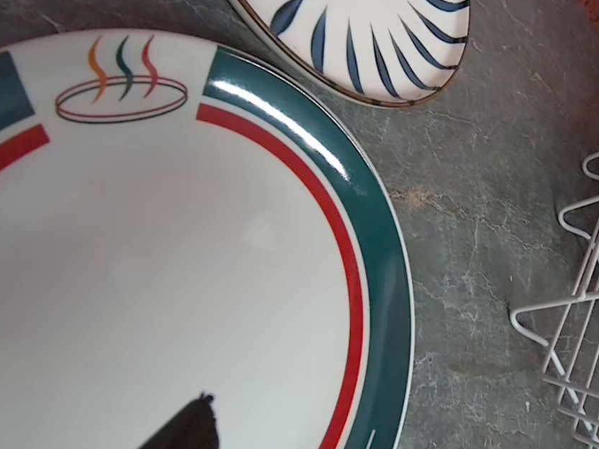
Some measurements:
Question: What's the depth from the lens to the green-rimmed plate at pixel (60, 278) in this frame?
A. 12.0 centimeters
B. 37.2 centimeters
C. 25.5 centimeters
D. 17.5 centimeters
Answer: D

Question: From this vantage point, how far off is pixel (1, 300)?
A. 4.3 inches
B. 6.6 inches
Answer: B

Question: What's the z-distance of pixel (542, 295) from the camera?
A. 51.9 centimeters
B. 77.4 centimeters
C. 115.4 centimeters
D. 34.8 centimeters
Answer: D

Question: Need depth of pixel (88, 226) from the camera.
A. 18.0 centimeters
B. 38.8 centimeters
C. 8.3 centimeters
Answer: A

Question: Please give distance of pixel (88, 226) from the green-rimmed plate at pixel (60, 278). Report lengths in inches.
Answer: 0.6 inches

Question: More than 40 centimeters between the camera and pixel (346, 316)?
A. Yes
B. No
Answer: B

